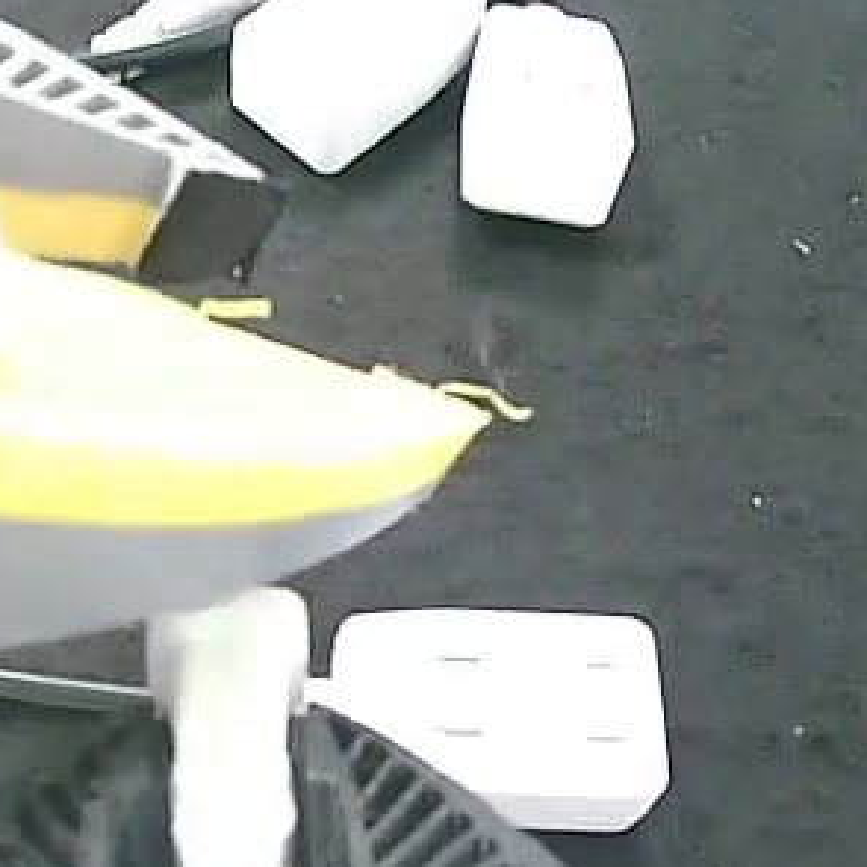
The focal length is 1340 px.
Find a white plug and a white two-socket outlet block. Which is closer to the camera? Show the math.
White plug: pixel (549, 137), depth: about 25.3 cm
White two-socket outlet block: pixel (538, 709), depth: about 19.9 cm
Depths: 19.9 < 25.3
Closer: white two-socket outlet block
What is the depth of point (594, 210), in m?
0.263
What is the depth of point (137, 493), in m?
0.098
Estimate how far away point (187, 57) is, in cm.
28.1
